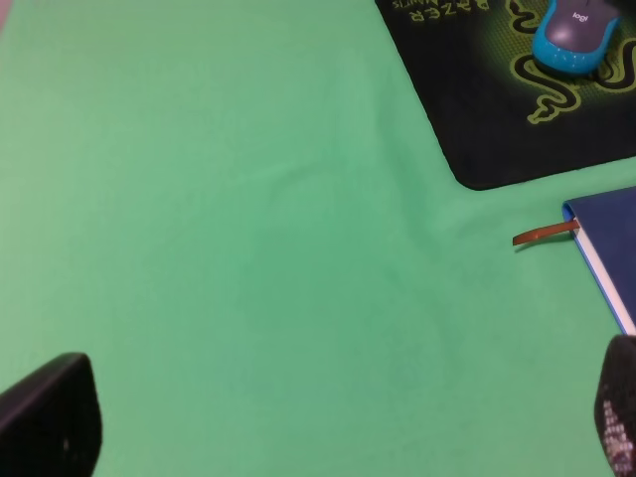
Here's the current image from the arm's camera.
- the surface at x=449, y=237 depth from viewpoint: 0.414 metres
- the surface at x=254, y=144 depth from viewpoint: 0.460 metres
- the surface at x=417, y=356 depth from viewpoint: 0.369 metres
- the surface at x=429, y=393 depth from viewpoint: 0.356 metres
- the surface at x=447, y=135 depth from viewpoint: 0.461 metres
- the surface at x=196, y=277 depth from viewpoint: 0.399 metres
